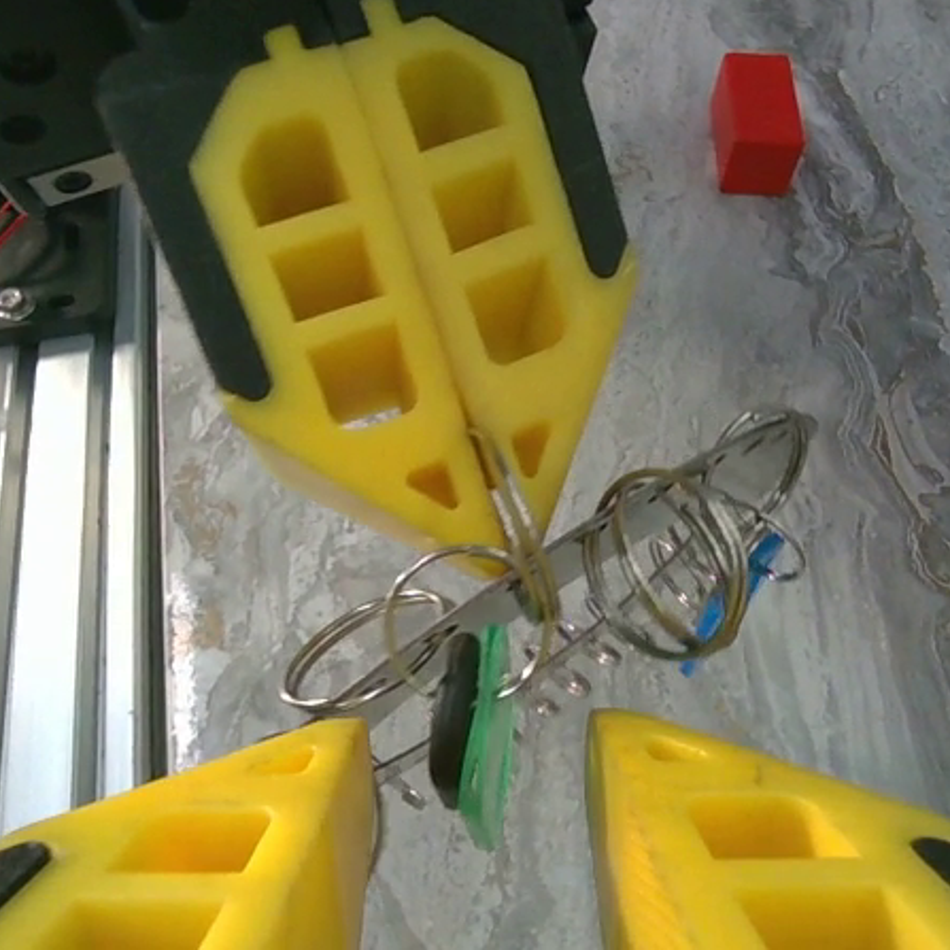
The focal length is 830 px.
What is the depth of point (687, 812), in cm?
6.9
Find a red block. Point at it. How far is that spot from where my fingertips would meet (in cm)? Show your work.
Where the fingertips would meet: at (481, 755), depth ≈ 9.3 cm
Red block: at (755, 111), depth ≈ 35.1 cm
Ahead = object depth − fingertip depth = 35.1 − 9.3 = 25.8 cm
Right of the fingertips ≈ 11.9 cm
Down from the fingertips ≈ -17.5 cm
Total distance = √(ahead² + right² + down²) = √(25.8² + 11.9² + (-17.5)²) = 33.4 cm
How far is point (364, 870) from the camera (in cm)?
8.6
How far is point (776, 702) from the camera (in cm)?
25.6
